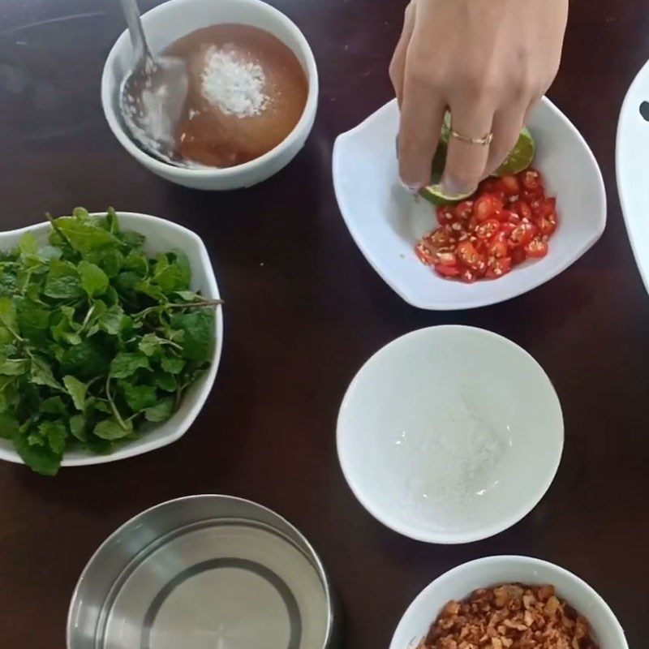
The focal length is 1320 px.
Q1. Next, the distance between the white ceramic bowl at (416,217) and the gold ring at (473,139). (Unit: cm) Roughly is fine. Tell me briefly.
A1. Around 11 cm.

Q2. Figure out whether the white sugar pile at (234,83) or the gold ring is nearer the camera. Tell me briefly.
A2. The gold ring.

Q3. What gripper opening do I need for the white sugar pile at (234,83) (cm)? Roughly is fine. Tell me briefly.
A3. Approximately 3 cm.

